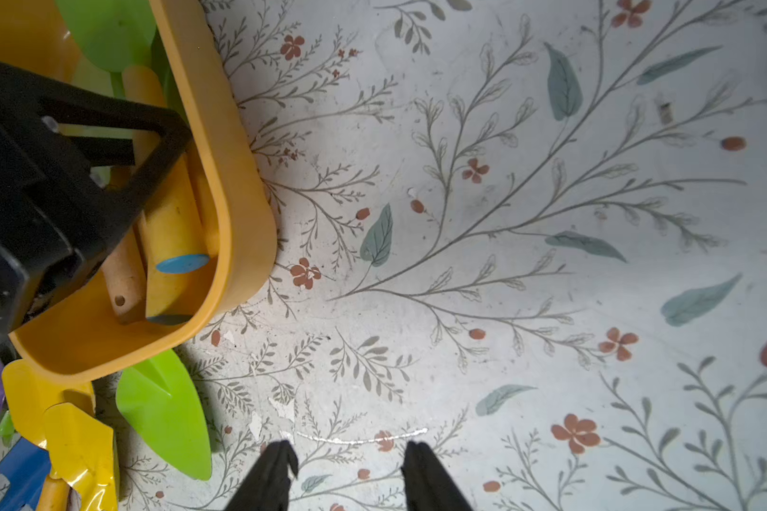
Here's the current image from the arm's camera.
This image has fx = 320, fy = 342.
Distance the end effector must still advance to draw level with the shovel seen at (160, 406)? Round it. 11 centimeters.
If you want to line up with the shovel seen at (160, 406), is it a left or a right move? Left.
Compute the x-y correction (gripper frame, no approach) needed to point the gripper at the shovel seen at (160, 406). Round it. 14 centimeters to the left, then 10 centimeters down.
